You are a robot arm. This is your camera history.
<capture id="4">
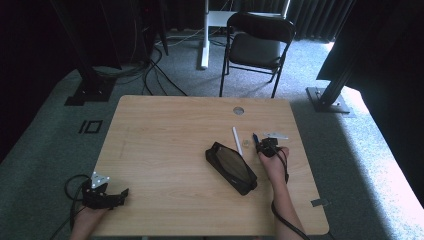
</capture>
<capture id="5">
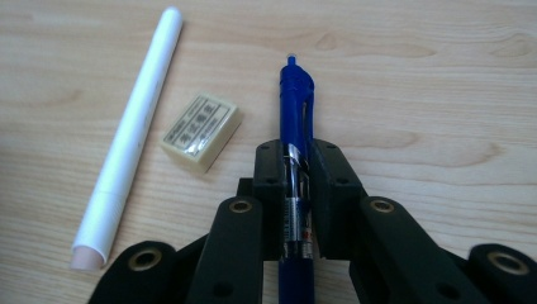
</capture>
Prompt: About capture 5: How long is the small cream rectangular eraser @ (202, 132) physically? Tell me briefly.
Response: The span of the small cream rectangular eraser @ (202, 132) along its longest direction is 3.3 cm.

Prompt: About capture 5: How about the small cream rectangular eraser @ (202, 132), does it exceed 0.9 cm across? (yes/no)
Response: yes

